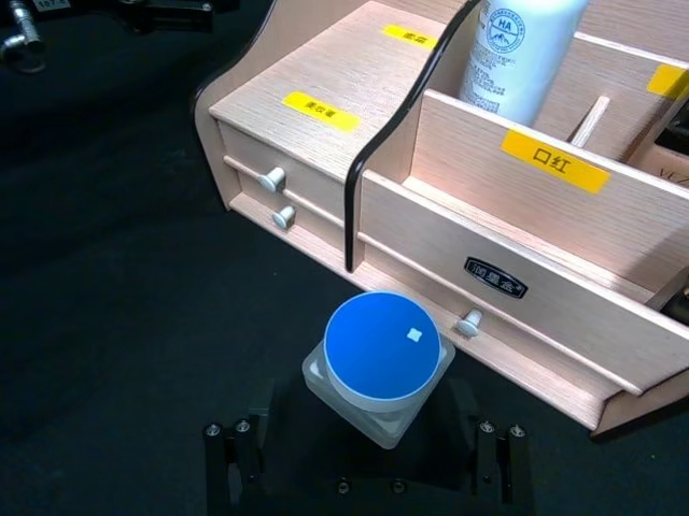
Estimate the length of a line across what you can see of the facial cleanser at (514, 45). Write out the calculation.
Real span ~ 4.2 cm
Opposite edges: (476, 30), (560, 64)
Apparent span = sqrt((560 - 476)**2 + (64 - 30)**2) = 91 px
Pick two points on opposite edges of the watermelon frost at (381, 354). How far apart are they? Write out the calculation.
Real span ~ 6.8 cm
Opposite edges: (341, 415), (415, 303)
Apparent span = sqrt((415 - 341)**2 + (415 - 303)**2) = 134 px
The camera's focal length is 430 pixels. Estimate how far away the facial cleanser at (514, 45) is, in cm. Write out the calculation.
Distance = focal length * real span / apparent span = 430 * 4.2 / 91 = 19.8 cm
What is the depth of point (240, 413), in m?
0.230
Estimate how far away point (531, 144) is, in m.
0.202
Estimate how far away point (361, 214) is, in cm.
23.1
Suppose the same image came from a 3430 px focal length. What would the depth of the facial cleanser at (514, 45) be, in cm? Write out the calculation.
Distance = focal length * real span / apparent span = 3430 * 4.2 / 91 = 158.3 cm
